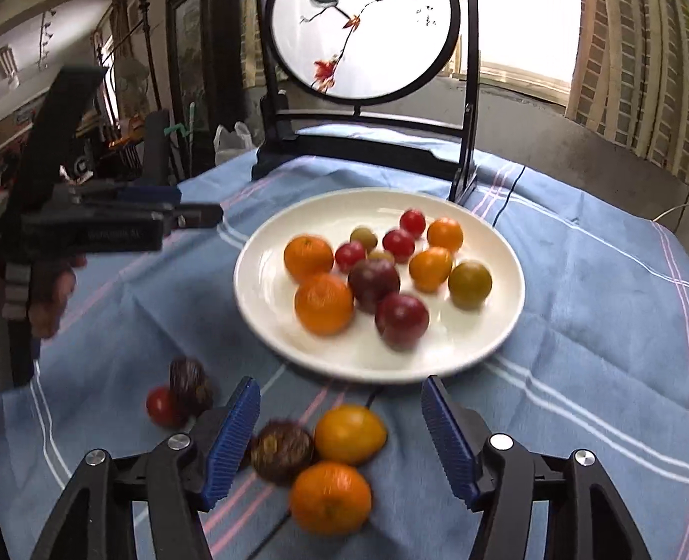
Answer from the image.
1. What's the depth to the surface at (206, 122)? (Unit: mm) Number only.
1401
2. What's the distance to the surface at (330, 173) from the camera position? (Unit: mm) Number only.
479
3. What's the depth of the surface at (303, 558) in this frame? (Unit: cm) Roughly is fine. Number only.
12
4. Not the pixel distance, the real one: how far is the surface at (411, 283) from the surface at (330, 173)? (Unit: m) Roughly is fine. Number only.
0.28
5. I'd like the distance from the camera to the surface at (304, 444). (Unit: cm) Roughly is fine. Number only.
16
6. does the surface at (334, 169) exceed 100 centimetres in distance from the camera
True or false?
False
